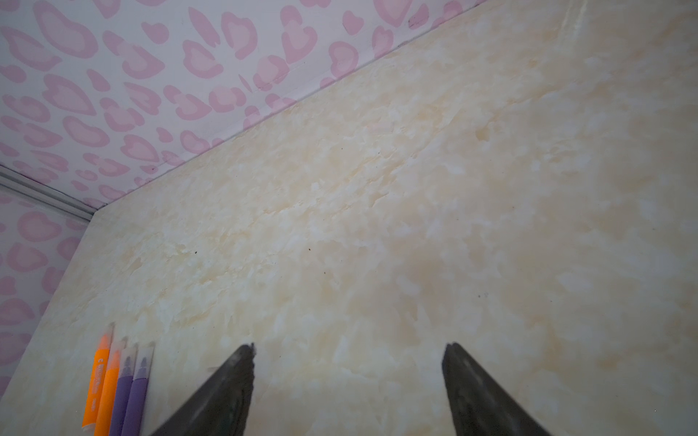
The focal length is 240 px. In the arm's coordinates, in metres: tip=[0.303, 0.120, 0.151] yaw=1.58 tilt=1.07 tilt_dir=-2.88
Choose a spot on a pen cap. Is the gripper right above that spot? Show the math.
Pen cap: pixel (129, 353)
Going straight down, the gripper lands at: (416, 371)
Error right in the image ≈ -0.400 m
Error up in the image ≈ 0.021 m
Image right, in the arm's axes = (cos(yaw), sin(yaw)) = (cos(1.58), sin(1.58)) = (-0.009, 1.000)
Image up, in the arm's axes = (-sin(yaw), cos(yaw)) = (-1.000, -0.009)
Move = error right × image right + error up × image up = -0.400 × (-0.009, 1.000) + 0.021 × (-1.000, -0.009) = (-0.017, -0.400) m
Target = tip + move = (0.303, 0.120) + (-0.017, -0.400) = (0.286, -0.280) m
Distance to move = √((-0.017)² + (-0.400)²) = 0.400 m
Lined up (within 0.02 m)? 0.400 ≥ 0.02, so no
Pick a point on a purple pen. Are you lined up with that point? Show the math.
Purple pen: pixel (139, 386)
Going straight down, the gripper lands at: (416, 371)
Error right in the image ≈ -0.343 m
Error up in the image ≈ -0.016 m
Image right, in the arm's axes = (cos(yaw), sin(yaw)) = (cos(1.58), sin(1.58)) = (-0.009, 1.000)
Image up, in the arm's axes = (-sin(yaw), cos(yaw)) = (-1.000, -0.009)
Move = error right × image right + error up × image up = -0.343 × (-0.009, 1.000) + (-0.016) × (-1.000, -0.009) = (0.019, -0.343) m
Target = tip + move = (0.303, 0.120) + (0.019, -0.343) = (0.322, -0.223) m
Distance to move = √(0.019² + (-0.343)²) = 0.344 m
Lined up (within 0.02 m)? 0.344 ≥ 0.02, so no
